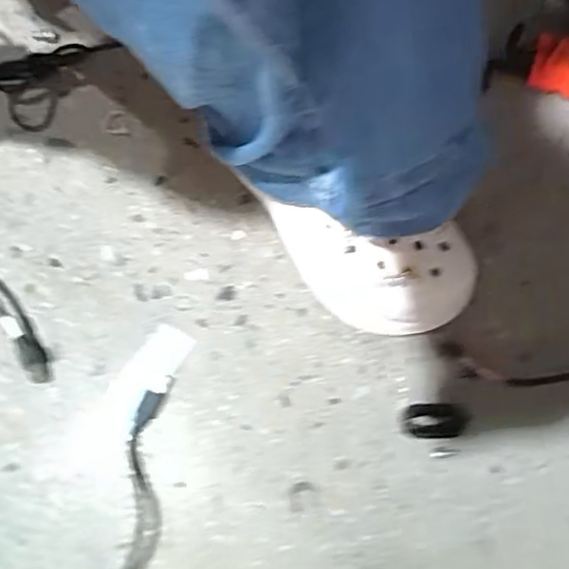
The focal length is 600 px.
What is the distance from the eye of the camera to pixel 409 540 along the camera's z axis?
0.45 m

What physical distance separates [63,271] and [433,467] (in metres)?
0.34

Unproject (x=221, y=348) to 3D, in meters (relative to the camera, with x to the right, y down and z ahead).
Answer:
(-0.048, 0.049, 0.493)

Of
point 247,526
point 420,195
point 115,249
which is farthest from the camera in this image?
point 115,249

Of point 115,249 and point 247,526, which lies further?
point 115,249

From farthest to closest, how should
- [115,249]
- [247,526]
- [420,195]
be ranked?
[115,249], [247,526], [420,195]

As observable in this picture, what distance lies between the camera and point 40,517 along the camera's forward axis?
0.47 meters

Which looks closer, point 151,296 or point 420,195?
point 420,195

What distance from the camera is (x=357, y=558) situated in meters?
0.45

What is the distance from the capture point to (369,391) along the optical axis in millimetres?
478

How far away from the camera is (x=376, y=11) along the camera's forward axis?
0.780ft

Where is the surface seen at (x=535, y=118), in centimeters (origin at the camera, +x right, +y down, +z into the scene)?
(22.6, -15.1, 51.5)

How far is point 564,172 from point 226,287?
0.31 meters

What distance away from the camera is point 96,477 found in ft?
1.56

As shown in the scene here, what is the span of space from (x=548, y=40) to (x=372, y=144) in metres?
0.31

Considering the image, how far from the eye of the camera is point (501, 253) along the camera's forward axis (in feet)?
1.60

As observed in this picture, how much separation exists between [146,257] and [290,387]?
162 millimetres

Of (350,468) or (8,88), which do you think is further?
(8,88)

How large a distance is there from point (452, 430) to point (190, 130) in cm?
33.4

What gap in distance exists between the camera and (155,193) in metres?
0.52

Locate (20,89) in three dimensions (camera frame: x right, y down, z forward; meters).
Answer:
(-0.237, -0.179, 0.550)

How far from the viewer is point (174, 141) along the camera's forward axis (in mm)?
530

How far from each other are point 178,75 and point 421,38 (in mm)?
107
